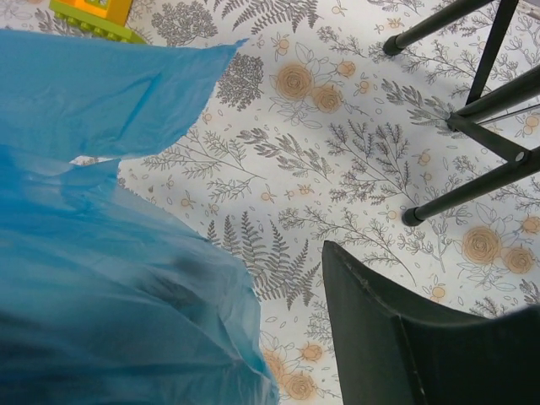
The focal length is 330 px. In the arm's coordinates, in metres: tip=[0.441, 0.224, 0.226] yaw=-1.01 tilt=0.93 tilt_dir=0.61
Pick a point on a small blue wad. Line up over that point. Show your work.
Small blue wad: pixel (160, 335)
Spot straight below the gripper: (282, 235)
Offset right in the picture ≈ -0.021 m
Offset up in the picture ≈ -0.017 m
Picture right, in the arm's axes = (cos(yaw), sin(yaw)) = (cos(-1.01), sin(-1.01)) = (0.532, -0.847)
Picture up, in the arm's axes = (-sin(yaw), cos(yaw)) = (0.847, 0.532)
Move = offset right × picture right + offset up × picture up = -0.021 × (0.532, -0.847) + (-0.017) × (0.847, 0.532) = (-0.026, 0.009) m
Target = tip + move = (0.441, 0.224) + (-0.026, 0.009) = (0.415, 0.233) m
Length of the move = √((-0.026)² + 0.009²) = 0.028 m
Already lined up (within 0.02 m)? 0.028 ≥ 0.02, so no
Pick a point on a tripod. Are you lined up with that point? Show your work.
Tripod: pixel (521, 164)
Spot straight below the gripper: (282, 235)
Offset right in the picture ≈ 0.147 m
Offset up in the picture ≈ 0.047 m
Picture right, in the arm's axes = (cos(yaw), sin(yaw)) = (cos(-1.01), sin(-1.01)) = (0.532, -0.847)
Picture up, in the arm's axes = (-sin(yaw), cos(yaw)) = (0.847, 0.532)
Move = offset right × picture right + offset up × picture up = 0.147 × (0.532, -0.847) + 0.047 × (0.847, 0.532) = (0.118, -0.100) m
Target = tip + move = (0.441, 0.224) + (0.118, -0.100) = (0.559, 0.124) m
Length of the move = √(0.118² + (-0.100)²) = 0.155 m
Lined up (within 0.02 m)? 0.155 ≥ 0.02, so no
